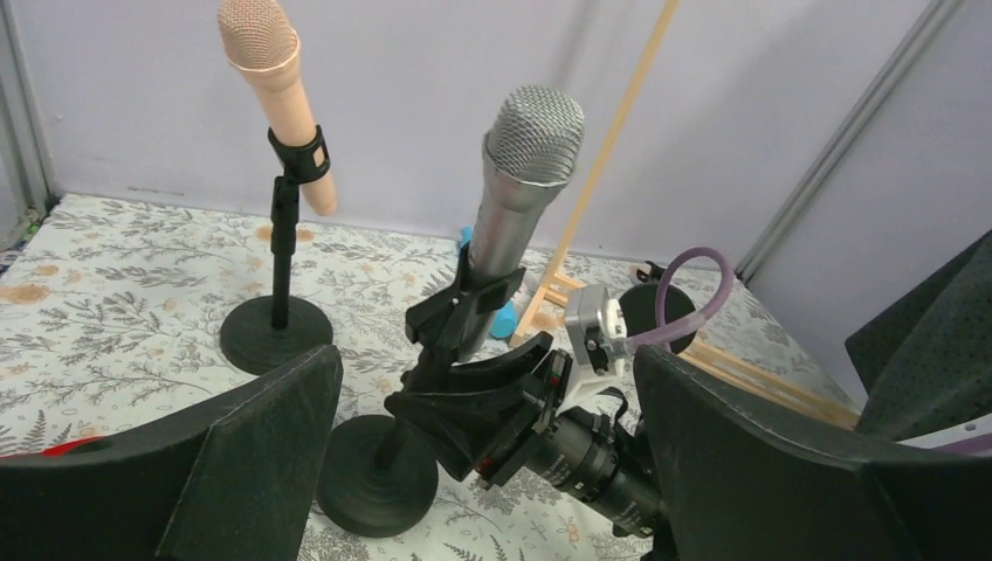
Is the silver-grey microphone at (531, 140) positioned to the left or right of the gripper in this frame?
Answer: right
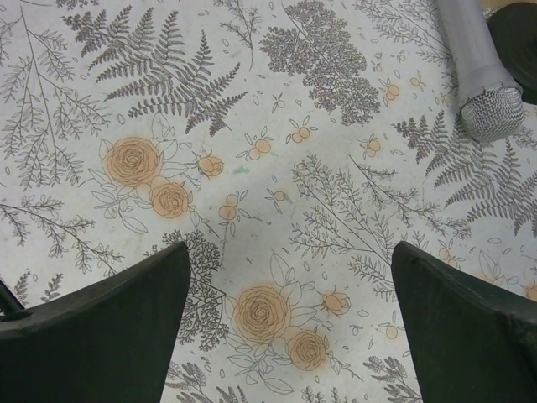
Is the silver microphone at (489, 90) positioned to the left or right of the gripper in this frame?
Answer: right
